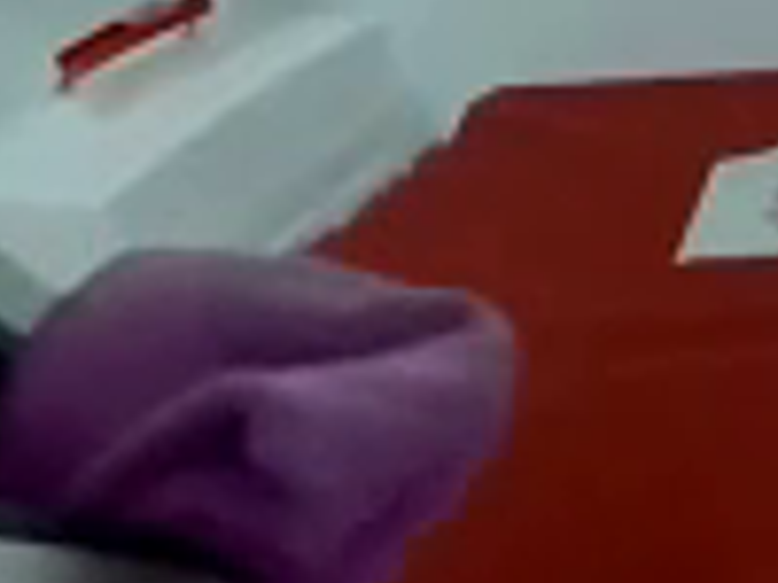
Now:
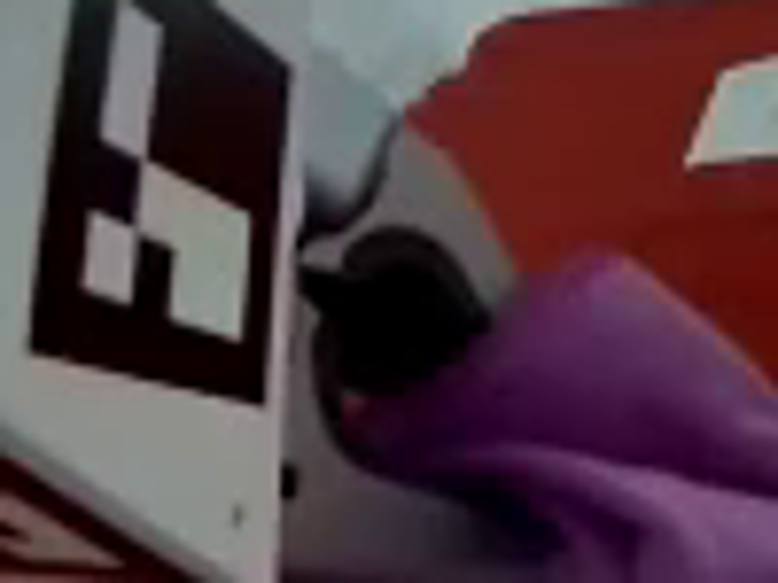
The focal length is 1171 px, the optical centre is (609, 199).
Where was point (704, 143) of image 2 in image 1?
[695, 238]
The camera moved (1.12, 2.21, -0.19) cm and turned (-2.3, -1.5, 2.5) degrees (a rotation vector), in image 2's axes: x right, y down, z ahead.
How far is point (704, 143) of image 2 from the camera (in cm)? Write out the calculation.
Same point in image 1: (695, 238)
Lens distortion: small
Without the rotation = (695, 238) rotated by (2.3, 1.5, -2.5) degrees = (726, 187)
Shift in y = 187 - 143 = 44 px
Pixels from centre = 187 - 199 = -12 px
Depth = (focal length * move down - pixels from centre * move ahead) / shift = (1171 * 2.21 - (-12) * (-0.19)) / 44 = (2587.91 - 2.28) / 44 = 2585.63 / 44 = 58.8 cm
